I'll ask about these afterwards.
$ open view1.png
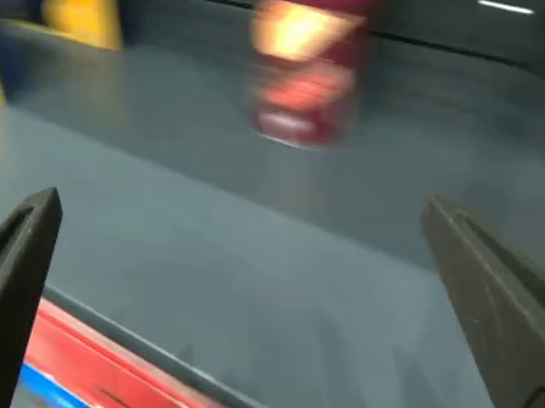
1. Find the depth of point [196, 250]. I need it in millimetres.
280 mm
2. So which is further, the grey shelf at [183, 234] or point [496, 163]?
point [496, 163]
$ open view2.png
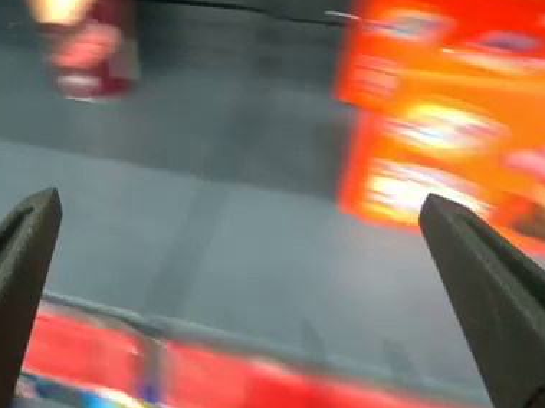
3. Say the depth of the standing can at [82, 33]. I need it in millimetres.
347 mm
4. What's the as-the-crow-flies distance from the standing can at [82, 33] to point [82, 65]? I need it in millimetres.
26 mm
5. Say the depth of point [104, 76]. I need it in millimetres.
376 mm
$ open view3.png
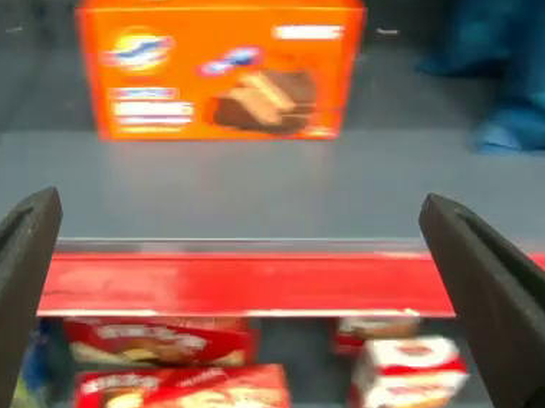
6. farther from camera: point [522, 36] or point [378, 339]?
point [378, 339]
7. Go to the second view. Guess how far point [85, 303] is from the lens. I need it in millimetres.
241 mm
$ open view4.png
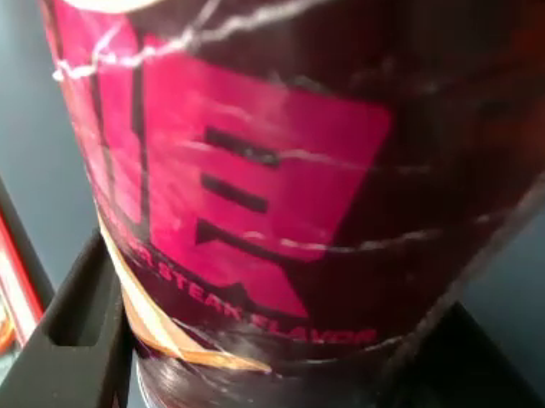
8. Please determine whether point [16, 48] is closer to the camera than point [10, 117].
no
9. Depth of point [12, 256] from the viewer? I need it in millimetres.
247 mm
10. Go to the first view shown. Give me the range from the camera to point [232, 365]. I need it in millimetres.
230 mm
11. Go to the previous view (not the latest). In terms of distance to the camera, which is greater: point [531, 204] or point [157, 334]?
point [157, 334]
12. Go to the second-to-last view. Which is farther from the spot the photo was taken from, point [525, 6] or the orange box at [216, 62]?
point [525, 6]
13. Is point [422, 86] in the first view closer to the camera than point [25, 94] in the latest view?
no
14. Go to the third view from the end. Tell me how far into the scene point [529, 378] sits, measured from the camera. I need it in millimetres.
87 mm
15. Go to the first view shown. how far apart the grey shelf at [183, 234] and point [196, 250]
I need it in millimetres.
15 mm
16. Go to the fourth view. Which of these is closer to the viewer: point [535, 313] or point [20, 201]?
point [535, 313]
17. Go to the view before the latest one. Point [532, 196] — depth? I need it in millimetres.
339 mm
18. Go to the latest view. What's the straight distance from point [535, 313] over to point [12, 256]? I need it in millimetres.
266 mm
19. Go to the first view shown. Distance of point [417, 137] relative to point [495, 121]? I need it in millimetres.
66 mm
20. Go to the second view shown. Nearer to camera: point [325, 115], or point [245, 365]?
point [245, 365]
